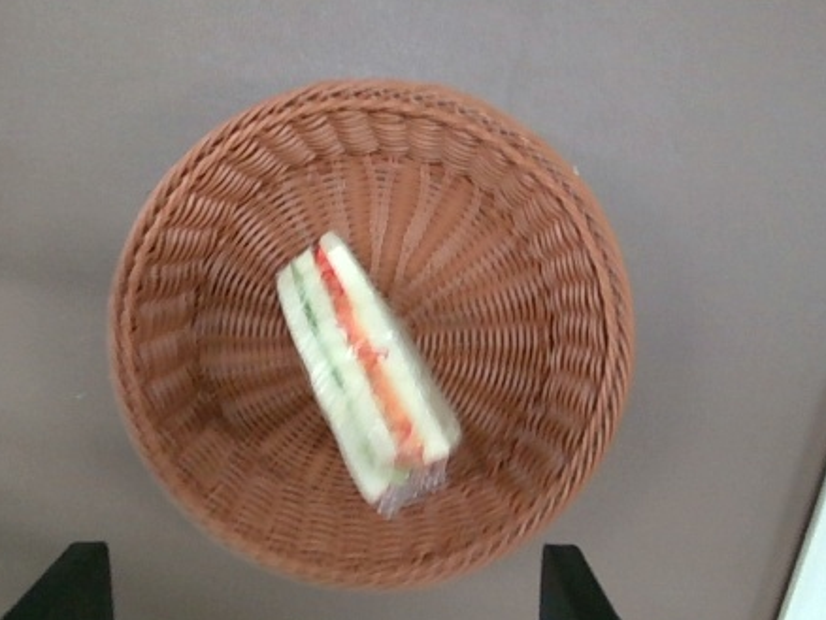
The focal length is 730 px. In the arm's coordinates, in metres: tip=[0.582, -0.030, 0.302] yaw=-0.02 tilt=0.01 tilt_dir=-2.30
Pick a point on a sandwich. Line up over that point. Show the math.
Sandwich: pixel (364, 374)
Spot straight below the gripper: (362, 352)
Gap right in the image ≈ 0.001 m
Gap up in the image ≈ -0.009 m
Image right, in the arm's axes = (cos(yaw), sin(yaw)) = (cos(-0.02), sin(-0.02)) = (1.000, -0.020)
Image up, in the arm's axes = (-sin(yaw), cos(yaw)) = (0.020, 1.000)
Move = gap right · image right + gap up · image up = 0.001 · (1.000, -0.020) + (-0.009) · (0.020, 1.000) = (0.001, -0.009) m
Goal = tip + move = (0.582, -0.030) + (0.001, -0.009) = (0.583, -0.039) m
Length of the move = √(0.001² + (-0.009)²) = 0.009 m
Lined up before moving (within 0.02 m)? 0.009 < 0.02, so yes
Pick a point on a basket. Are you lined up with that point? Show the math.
Basket: pixel (214, 483)
Spot straight below the gripper: (362, 352)
Gap right in the image ≈ -0.094 m
Gap up in the image ≈ -0.094 m
Image right, in the arm's axes = (cos(yaw), sin(yaw)) = (cos(-0.02), sin(-0.02)) = (1.000, -0.020)
Image up, in the arm's axes = (-sin(yaw), cos(yaw)) = (0.020, 1.000)
Move = gap right · image right + gap up · image up = -0.094 · (1.000, -0.020) + (-0.094) · (0.020, 1.000) = (-0.096, -0.092) m
Goal = tip + move = (0.582, -0.030) + (-0.096, -0.092) = (0.486, -0.122) m
Length of the move = √((-0.096)² + (-0.092)²) = 0.133 m
Lined up (within 0.02 m)? 0.133 ≥ 0.02, so no
